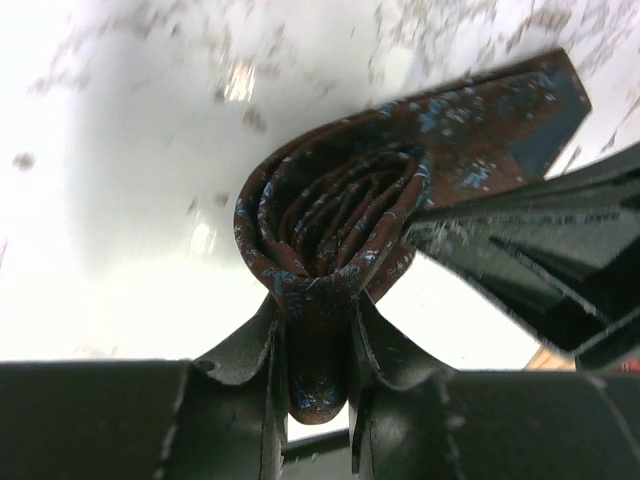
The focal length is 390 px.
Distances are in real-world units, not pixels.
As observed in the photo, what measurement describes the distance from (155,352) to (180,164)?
0.312ft

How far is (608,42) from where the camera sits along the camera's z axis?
0.678 ft

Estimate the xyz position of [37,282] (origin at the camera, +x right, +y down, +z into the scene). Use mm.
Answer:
(-105, 15, 142)

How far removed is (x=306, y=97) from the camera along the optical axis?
0.489 feet

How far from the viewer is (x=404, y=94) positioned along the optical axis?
168 millimetres

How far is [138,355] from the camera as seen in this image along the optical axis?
0.593 feet

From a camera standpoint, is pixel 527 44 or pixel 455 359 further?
pixel 455 359

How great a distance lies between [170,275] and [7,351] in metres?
0.07

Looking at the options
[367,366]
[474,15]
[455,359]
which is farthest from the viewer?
[455,359]

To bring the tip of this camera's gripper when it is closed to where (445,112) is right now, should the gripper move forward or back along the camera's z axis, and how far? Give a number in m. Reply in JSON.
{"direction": "forward", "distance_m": 0.025}

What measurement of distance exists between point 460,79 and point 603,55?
0.326ft

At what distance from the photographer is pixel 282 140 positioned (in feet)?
0.51

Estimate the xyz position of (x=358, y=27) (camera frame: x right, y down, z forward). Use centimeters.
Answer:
(1.2, -7.9, 14.3)

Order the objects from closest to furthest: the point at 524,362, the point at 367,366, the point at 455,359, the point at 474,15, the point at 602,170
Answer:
the point at 367,366 → the point at 602,170 → the point at 474,15 → the point at 455,359 → the point at 524,362

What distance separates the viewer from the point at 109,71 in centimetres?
11.7

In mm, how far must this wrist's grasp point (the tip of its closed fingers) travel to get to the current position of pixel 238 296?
57

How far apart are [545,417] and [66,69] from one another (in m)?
0.14

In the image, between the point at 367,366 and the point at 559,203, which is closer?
the point at 367,366

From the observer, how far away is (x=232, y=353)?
81 mm

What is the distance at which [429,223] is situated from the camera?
0.15m

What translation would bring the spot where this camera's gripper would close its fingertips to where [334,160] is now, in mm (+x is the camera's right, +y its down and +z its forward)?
(5, -50, 4)

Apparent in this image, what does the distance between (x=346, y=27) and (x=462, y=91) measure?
2.51 inches

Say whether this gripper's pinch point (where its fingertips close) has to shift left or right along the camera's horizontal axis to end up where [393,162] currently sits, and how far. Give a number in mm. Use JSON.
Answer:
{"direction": "right", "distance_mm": 28}

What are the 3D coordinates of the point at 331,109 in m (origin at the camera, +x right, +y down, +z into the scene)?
(0.002, -0.053, 0.157)

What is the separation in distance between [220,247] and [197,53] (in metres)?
0.08

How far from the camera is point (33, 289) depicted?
14.3 centimetres

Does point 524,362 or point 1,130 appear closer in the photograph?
point 1,130
